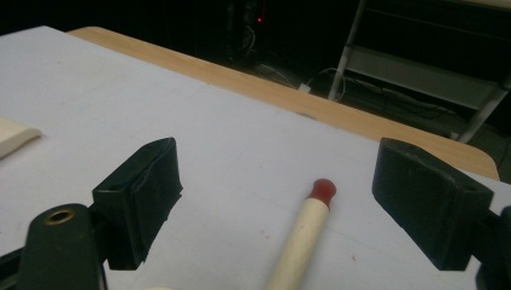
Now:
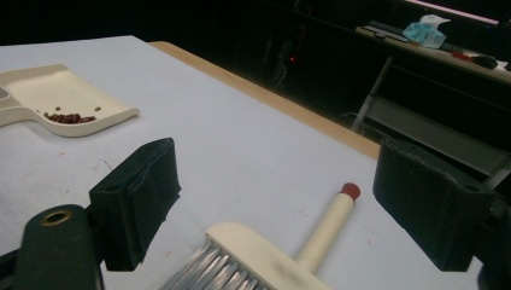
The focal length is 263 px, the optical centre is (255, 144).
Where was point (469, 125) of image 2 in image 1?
[453, 60]
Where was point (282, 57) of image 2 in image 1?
[248, 19]
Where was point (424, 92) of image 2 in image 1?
[403, 32]
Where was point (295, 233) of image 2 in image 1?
[254, 269]
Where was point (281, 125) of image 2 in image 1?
[234, 109]
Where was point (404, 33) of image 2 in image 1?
out of view
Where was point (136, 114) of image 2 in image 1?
[37, 134]
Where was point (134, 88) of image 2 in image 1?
[40, 97]
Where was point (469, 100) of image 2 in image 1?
[451, 33]
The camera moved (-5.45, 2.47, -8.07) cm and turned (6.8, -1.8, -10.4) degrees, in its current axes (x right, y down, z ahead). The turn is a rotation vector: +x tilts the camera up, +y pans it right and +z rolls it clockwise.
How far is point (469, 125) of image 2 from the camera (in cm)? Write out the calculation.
In image 1: (453, 60)
Lens distortion: small
Without the rotation = (453, 60) rotated by (-6.8, 1.8, 10.4) degrees = (471, 129)
Disparity in y = 129 - 125 = 4 px, too small to triangulate
Depth ≈ 133.9 cm
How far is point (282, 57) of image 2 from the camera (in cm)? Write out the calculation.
In image 1: (248, 19)
Lens distortion: small
Without the rotation = (248, 19) rotated by (-6.8, 1.8, 10.4) degrees = (275, 57)
Disparity in x = 275 - 282 = -7 px, too small to triangulate
Depth ≈ 194.6 cm
